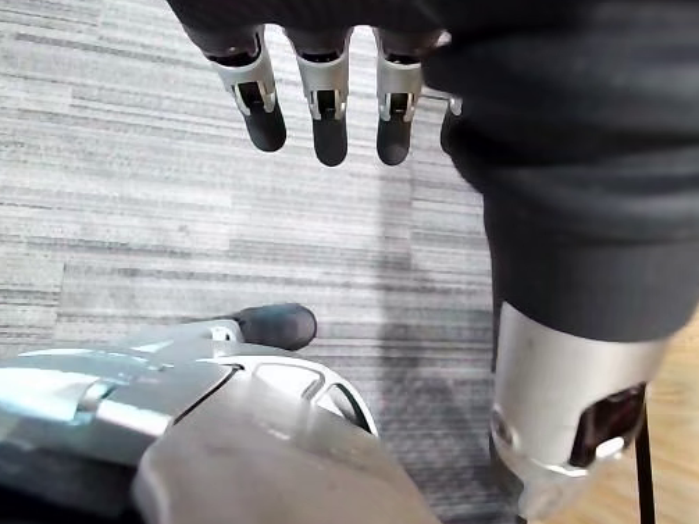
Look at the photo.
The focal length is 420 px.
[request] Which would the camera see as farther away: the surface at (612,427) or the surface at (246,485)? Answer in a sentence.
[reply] Of the surface at (612,427) and the surface at (246,485), the more distant from the viewpoint is the surface at (246,485).
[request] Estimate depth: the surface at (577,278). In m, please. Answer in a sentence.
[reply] The range from the camera to the surface at (577,278) is 0.062 m.
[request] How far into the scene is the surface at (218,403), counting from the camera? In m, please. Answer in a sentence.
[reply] From the lens, the surface at (218,403) is about 0.174 m away.
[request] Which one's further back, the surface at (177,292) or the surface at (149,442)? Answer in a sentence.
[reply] Between the surface at (177,292) and the surface at (149,442), the more distant from the lens is the surface at (177,292).
